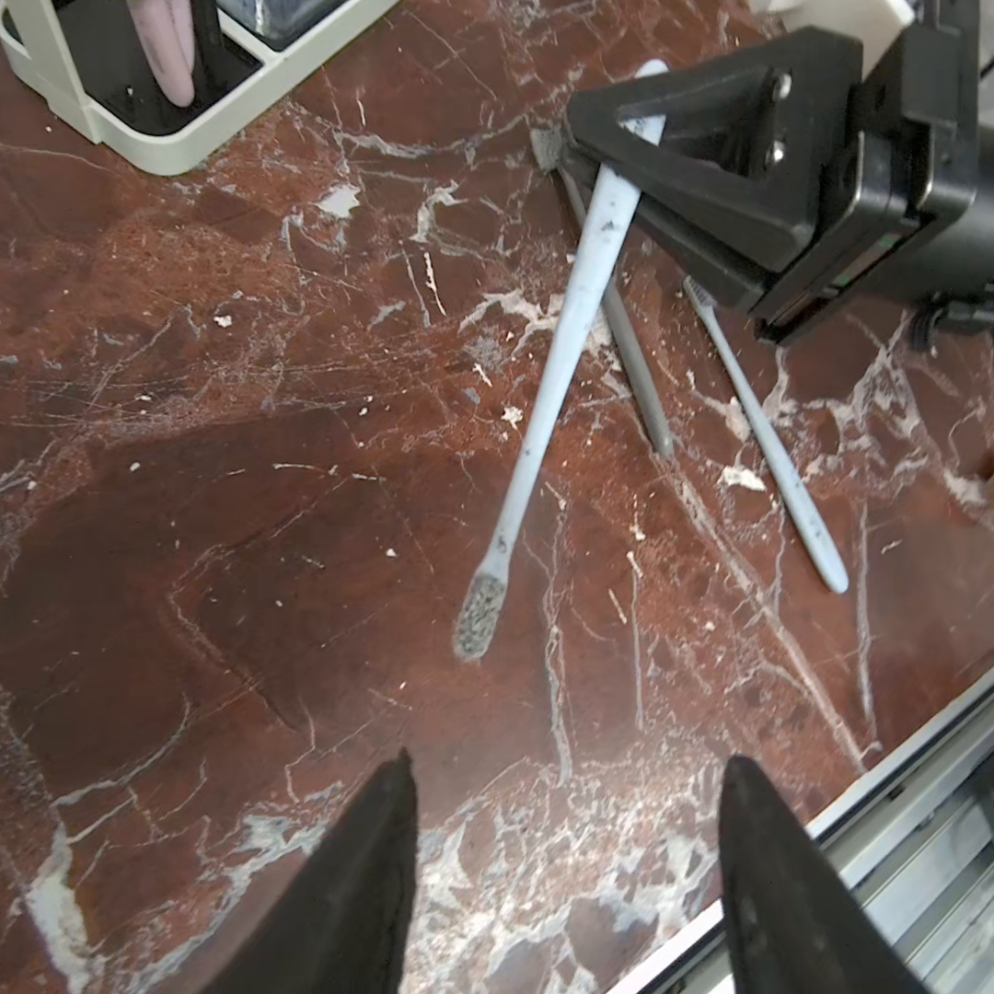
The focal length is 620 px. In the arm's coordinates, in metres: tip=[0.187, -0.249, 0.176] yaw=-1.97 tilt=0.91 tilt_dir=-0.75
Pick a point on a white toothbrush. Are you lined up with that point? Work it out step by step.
White toothbrush: at (615, 193)
Where the gripper would land, going straight down: (387, 735)
Offset right in the image ≈ 0.032 m
Offset up in the image ≈ 0.149 m
Image right, in the arm's axes = (cos(yaw), sin(yaw)) = (cos(-1.97), sin(-1.97)) = (-0.389, -0.921)
Image up, in the arm's axes = (-sin(yaw), cos(yaw)) = (0.921, -0.389)
Move = offset right × image right + offset up × image up = 0.032 × (-0.389, -0.921) + 0.149 × (0.921, -0.389) = (0.125, -0.087) m
Target = tip + move = (0.187, -0.249) + (0.125, -0.087) = (0.312, -0.336) m
Distance to move = √(0.125² + (-0.087)²) = 0.152 m
Lined up (within 0.02 m)? 0.152 ≥ 0.02, so no
